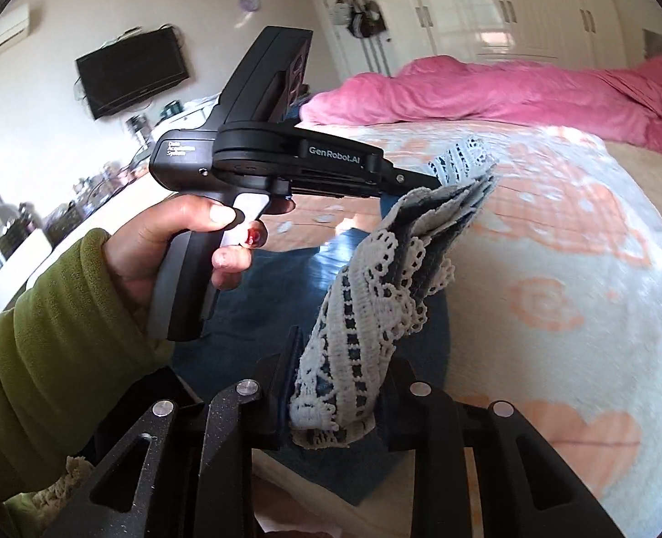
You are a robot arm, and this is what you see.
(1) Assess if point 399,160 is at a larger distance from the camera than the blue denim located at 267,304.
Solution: yes
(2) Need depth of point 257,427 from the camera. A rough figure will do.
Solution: 7cm
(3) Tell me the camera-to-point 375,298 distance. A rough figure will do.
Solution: 9cm
